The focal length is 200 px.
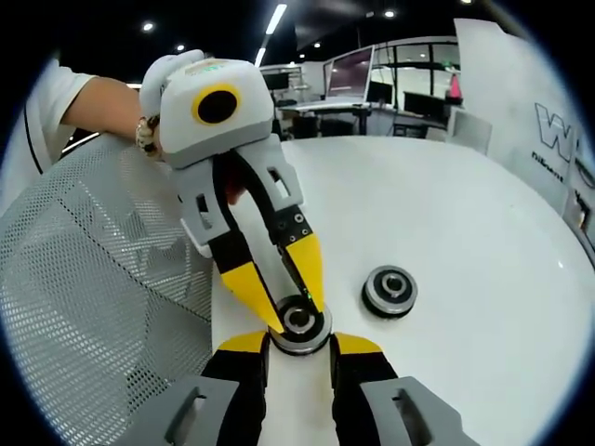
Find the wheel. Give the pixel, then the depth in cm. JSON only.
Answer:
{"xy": [299, 323], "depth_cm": 11.6}

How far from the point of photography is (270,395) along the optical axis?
0.094 metres

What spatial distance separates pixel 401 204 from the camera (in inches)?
9.72

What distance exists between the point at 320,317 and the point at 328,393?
53 millimetres

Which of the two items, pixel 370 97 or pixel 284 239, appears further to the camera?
pixel 370 97

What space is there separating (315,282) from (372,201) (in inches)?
7.19

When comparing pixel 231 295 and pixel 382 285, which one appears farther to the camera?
pixel 231 295

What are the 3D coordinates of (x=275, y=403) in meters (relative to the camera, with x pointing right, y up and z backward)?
(-0.015, -0.104, -0.089)

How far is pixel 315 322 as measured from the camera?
0.115 metres

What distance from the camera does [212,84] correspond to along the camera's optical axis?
0.245 ft

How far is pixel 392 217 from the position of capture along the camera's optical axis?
0.225 metres

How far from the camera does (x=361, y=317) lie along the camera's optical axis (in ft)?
0.440

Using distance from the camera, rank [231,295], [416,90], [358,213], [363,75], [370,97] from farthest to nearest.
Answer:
[416,90]
[370,97]
[363,75]
[358,213]
[231,295]

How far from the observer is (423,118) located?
5.292 ft

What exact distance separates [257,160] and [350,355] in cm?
13.0

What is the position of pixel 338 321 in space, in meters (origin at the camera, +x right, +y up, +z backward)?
(0.029, -0.062, -0.133)

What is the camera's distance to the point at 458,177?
341mm

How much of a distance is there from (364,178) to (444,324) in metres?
0.261
